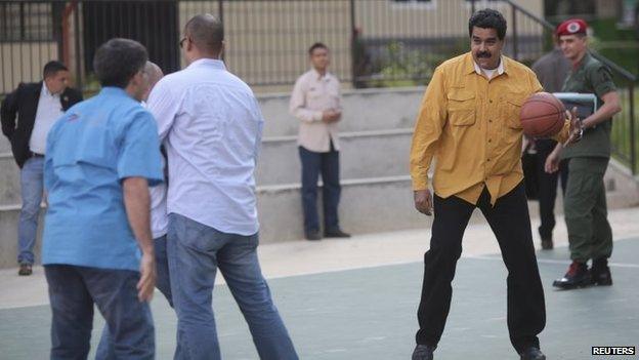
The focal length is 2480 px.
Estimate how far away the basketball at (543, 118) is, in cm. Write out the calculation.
Endpoints: (519, 115), (566, 115)
Actual span ≈ 26.0 cm
Apparent span = 566 - 519 = 47 px
Depth = focal length * actual span / apparent span = 2480 * 26.0 / 47 = 1371.9 cm
